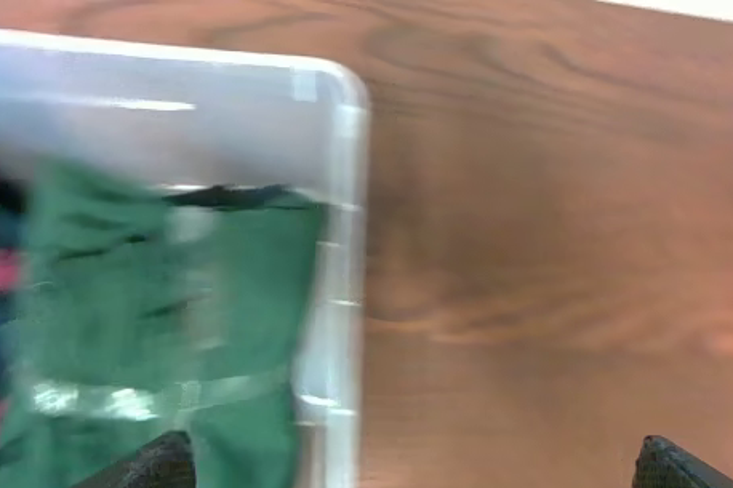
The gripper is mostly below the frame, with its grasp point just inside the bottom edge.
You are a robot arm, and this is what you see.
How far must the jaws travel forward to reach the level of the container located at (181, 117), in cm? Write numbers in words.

Twenty-six centimetres.

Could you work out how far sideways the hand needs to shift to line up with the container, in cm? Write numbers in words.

Left by fourteen centimetres.

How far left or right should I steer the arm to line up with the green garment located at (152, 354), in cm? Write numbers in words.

Left by eleven centimetres.

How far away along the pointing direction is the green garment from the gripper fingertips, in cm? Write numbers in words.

Eleven centimetres.

